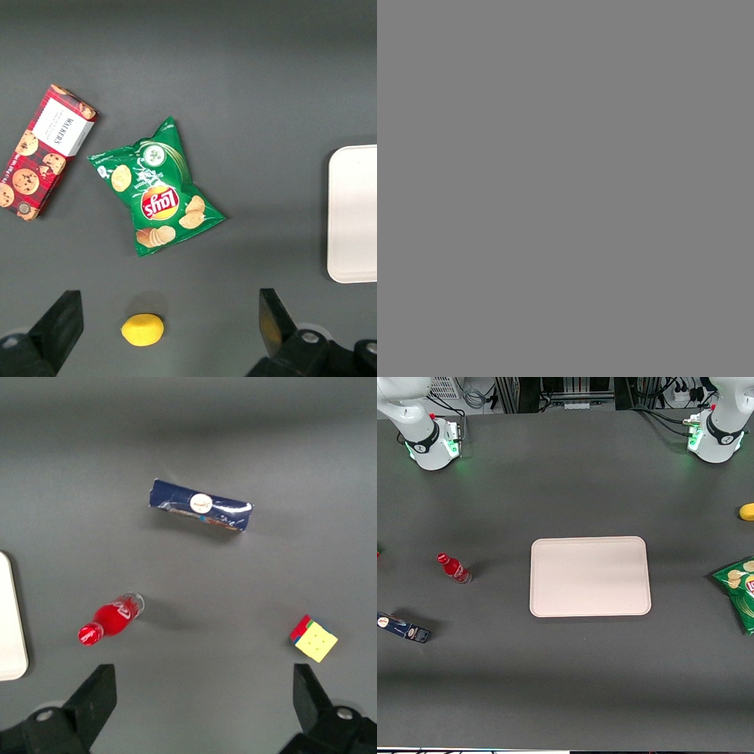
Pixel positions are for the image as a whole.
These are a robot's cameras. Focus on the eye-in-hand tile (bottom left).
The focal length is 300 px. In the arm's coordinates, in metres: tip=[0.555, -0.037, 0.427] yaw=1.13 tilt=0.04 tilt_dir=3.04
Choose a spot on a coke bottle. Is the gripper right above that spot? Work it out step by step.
Coke bottle: pixel (112, 618)
Where the gripper would land: (219, 572)
Gap right in the image: about -0.167 m
Gap up in the image: about -0.056 m
Image right, in the arm's axes = (cos(yaw), sin(yaw)) = (cos(1.13), sin(1.13)) = (0.427, 0.904)
Image up, in the arm's axes = (-sin(yaw), cos(yaw)) = (-0.904, 0.427)
Move = gap right * image right + gap up * image up = -0.167 * (0.427, 0.904) + (-0.056) * (-0.904, 0.427) = (-0.021, -0.175) m
New position = tip + move = (0.555, -0.037) + (-0.021, -0.175) = (0.534, -0.212) m
Length of the move = sqrt((-0.021)^2 + (-0.175)^2) = 0.176 m
Lined up (within 0.02 m)? 0.176 >= 0.02, so no
